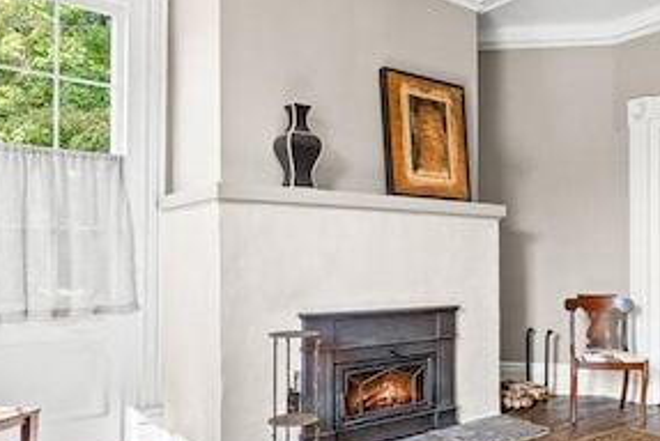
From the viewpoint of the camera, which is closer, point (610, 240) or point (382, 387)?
point (382, 387)

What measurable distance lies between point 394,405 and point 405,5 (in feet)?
8.65

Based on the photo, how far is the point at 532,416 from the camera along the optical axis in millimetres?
4329

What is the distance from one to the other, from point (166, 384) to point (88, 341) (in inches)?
19.1

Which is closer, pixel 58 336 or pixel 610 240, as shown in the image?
pixel 58 336

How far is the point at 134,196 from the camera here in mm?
4220

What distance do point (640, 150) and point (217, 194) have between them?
3184 millimetres

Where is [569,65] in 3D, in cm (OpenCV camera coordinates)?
(199, -129, 522)

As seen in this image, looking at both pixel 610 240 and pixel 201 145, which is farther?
pixel 610 240

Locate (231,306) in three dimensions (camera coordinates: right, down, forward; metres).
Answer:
(-0.46, 0.45, 3.51)

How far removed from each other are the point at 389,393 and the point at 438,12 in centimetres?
264

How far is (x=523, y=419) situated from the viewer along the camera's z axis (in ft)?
13.9

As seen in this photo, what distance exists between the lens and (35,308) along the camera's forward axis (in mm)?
3977

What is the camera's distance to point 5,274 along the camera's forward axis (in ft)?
12.8

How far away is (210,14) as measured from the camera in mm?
3938

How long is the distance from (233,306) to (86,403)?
119cm

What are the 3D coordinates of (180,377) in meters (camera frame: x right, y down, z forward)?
(-0.79, 0.89, 3.90)

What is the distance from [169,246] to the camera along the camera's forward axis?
13.6 feet

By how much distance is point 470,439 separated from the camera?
3762 mm

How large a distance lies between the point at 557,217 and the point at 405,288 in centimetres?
188

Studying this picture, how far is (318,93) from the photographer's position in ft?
13.5
